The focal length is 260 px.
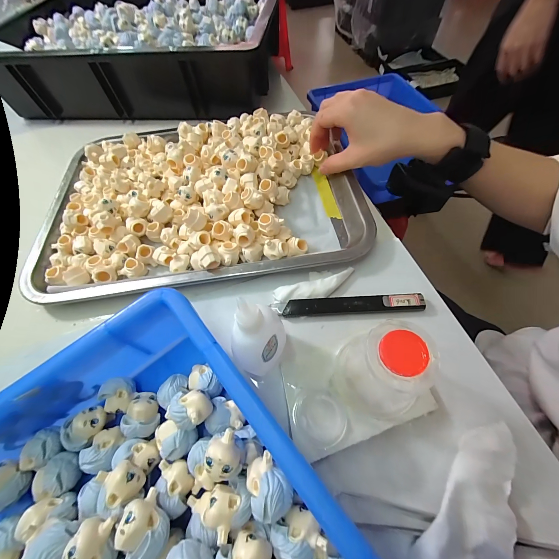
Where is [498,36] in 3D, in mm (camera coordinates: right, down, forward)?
(560, -622, 655)

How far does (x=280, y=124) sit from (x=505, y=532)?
0.412 metres

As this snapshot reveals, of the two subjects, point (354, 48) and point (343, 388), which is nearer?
point (343, 388)

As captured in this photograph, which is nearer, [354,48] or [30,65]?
[30,65]

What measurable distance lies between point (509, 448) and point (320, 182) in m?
0.293

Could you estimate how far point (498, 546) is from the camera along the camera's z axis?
14.4cm

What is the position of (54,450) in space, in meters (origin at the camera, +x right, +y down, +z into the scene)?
(-0.151, 0.115, 0.172)

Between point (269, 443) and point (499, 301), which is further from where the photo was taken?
point (499, 301)

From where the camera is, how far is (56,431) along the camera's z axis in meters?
0.178

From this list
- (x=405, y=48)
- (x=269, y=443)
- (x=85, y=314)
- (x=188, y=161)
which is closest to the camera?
(x=269, y=443)

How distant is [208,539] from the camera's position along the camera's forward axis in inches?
5.50

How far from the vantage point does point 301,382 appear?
19.4 centimetres

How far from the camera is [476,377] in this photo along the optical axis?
0.199 meters

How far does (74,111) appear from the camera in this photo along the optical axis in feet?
1.396

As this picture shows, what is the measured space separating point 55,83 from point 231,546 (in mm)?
589

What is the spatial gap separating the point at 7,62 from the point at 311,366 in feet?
1.823

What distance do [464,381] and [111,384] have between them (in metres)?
0.266

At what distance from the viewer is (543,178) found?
0.811 ft

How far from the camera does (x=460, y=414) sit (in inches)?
7.13

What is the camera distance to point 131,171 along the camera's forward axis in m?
0.323

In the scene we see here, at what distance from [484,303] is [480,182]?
31.55 inches

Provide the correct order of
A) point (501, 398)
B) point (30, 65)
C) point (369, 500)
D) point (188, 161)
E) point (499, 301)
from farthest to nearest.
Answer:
point (499, 301) > point (30, 65) > point (188, 161) > point (501, 398) > point (369, 500)

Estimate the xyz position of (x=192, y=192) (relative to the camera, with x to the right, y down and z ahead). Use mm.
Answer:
(-94, -95, 279)
